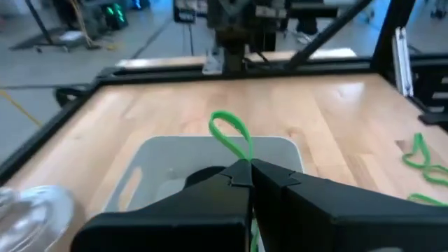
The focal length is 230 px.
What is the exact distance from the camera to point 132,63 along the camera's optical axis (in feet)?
2.268

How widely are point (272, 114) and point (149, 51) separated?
9.424 ft

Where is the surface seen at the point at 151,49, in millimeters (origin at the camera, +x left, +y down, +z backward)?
(977, -1040, -2970)

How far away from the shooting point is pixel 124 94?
56.8cm

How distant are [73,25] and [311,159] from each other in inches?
168.22

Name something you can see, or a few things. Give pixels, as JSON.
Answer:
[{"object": "small light green rubber band", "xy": [230, 134]}]

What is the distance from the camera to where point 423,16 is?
123.45 inches

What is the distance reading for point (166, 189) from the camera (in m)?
0.322

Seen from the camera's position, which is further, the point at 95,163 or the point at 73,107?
the point at 73,107

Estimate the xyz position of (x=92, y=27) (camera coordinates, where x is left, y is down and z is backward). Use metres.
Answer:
(2.068, -1.566, -3.487)

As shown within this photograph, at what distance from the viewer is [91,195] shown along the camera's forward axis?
1.077 feet

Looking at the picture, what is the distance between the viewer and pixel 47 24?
340.3 centimetres

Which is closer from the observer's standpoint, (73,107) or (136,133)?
(136,133)

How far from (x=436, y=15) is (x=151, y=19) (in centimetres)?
458.5

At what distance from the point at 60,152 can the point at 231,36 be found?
0.425 metres

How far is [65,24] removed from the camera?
3.414 metres

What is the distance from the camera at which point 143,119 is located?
0.472 meters

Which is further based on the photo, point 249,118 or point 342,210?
point 249,118
